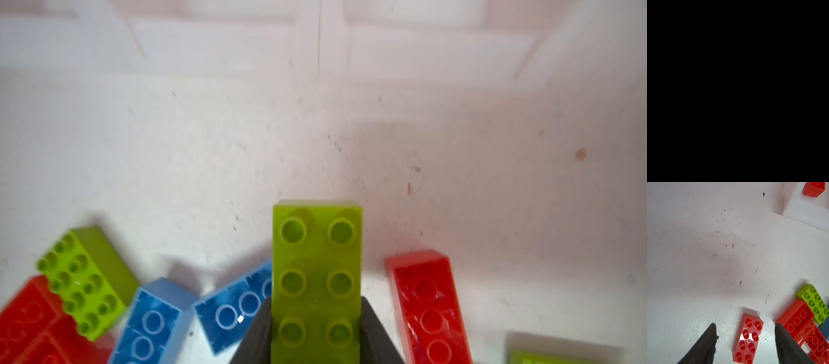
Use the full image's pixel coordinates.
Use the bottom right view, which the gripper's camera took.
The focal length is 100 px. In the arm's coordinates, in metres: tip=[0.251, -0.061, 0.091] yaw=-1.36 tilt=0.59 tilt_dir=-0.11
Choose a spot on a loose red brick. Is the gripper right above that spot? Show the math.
Loose red brick: at (748, 338)
Spot straight below the gripper: (734, 307)
Gap right in the image ≈ 0.019 m
Gap up in the image ≈ -0.039 m
Image right, in the arm's axes = (cos(yaw), sin(yaw)) = (cos(-1.36), sin(-1.36)) = (0.209, -0.978)
Image up, in the arm's axes = (-sin(yaw), cos(yaw)) = (0.978, 0.209)
Move = gap right × image right + gap up × image up = 0.019 × (0.209, -0.978) + (-0.039) × (0.978, 0.209) = (-0.034, -0.027) m
New position = tip + move = (0.251, -0.061) + (-0.034, -0.027) = (0.217, -0.088) m
Length of the move = √((-0.034)² + (-0.027)²) = 0.043 m
Lined up (within 0.02 m)? 0.043 ≥ 0.02, so no
